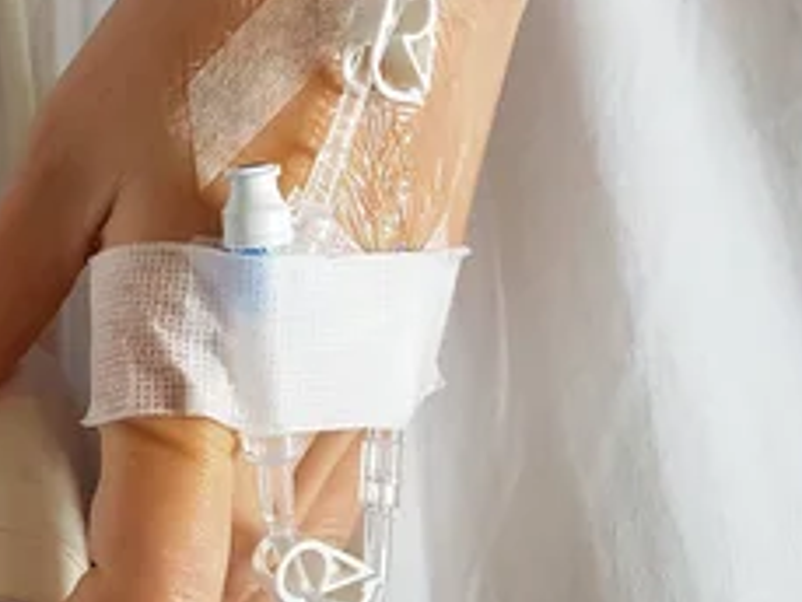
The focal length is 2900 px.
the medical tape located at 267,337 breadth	3.7cm
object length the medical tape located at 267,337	7.2cm
